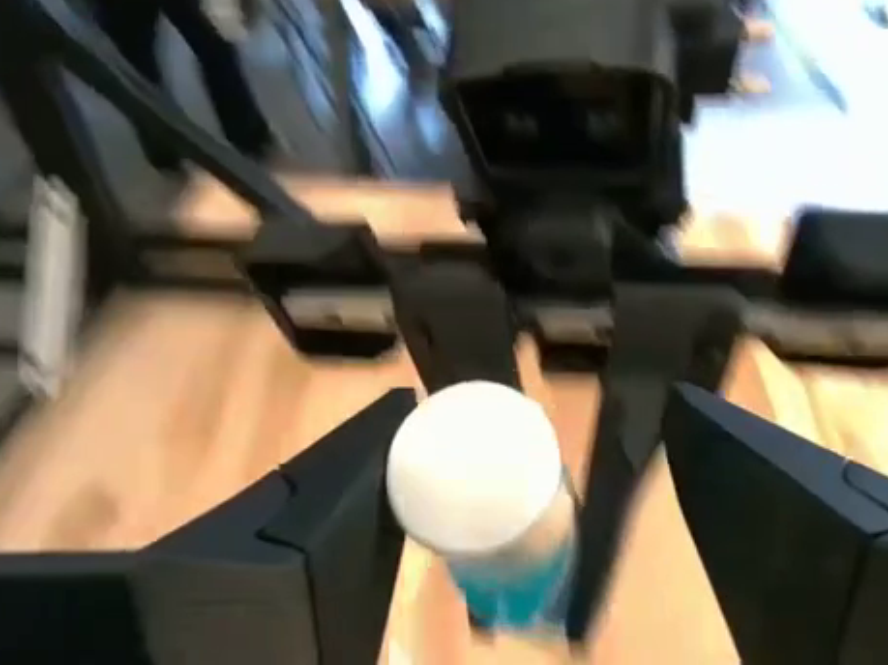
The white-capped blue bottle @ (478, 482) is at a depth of 79 millimeters.
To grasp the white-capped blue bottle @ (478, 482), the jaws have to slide left.
